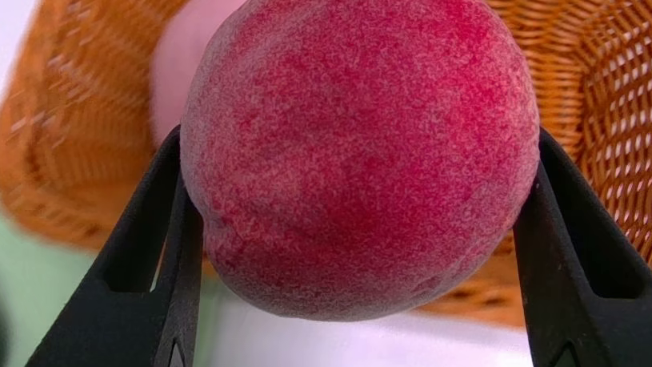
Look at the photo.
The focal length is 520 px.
Prompt: Find the distance between the spot at pixel (80, 60) and the camera.
A: 32.2cm B: 10.5cm C: 15.2cm D: 22.2cm
Response: D: 22.2cm

Prompt: How far is the spot at pixel (14, 163) from me, looking through this camera?
A: 19.2cm B: 11.3cm
Response: A: 19.2cm

Prompt: Determine the distance from the spot at pixel (14, 163) to the spot at pixel (94, 50).
A: 6.6cm B: 1.8cm C: 3.5cm D: 12.4cm
Response: A: 6.6cm

Prompt: Which has the larger depth value, the spot at pixel (627, 26) or the spot at pixel (632, 324)?
A: the spot at pixel (627, 26) B: the spot at pixel (632, 324)
Response: A: the spot at pixel (627, 26)

Prompt: Not the pixel distance, the real one: how far is the spot at pixel (80, 60) from the spot at pixel (632, 324)?
A: 71.6cm B: 39.9cm C: 22.2cm
Response: C: 22.2cm

Prompt: what is the distance from camera to the spot at pixel (594, 90) minus the distance to the spot at pixel (94, 50)
A: 5.7cm B: 10.3cm
Response: A: 5.7cm

Prompt: Camera-to-spot at pixel (253, 142) range?
A: 8.7cm B: 14.6cm C: 24.5cm D: 41.2cm
Response: A: 8.7cm

Prompt: how far is the spot at pixel (627, 26) from the spot at pixel (594, 90) in real life
A: 3.6cm B: 7.9cm
Response: A: 3.6cm

